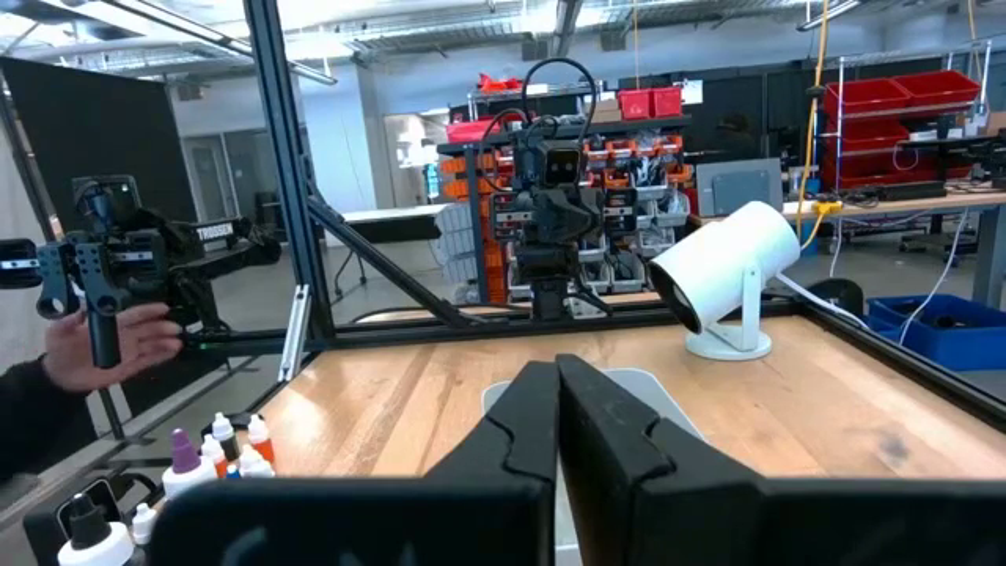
Input: Of the white cap near x=222, y=425 or the white cylinder near x=697, y=274, which one would someone be wrong to call the one on the left in this photo?
Output: the white cylinder
Input: A tight bounding box around the white cylinder near x=697, y=274 must grow to also include the white cap near x=222, y=425. Which side edge has to be pushed outward, the right or left one?
Output: left
Input: With y measured upward from the image's bottom edge, which of the white cap near x=222, y=425 or the white cylinder near x=697, y=274 comes first when sorting by y descending?
Output: the white cylinder
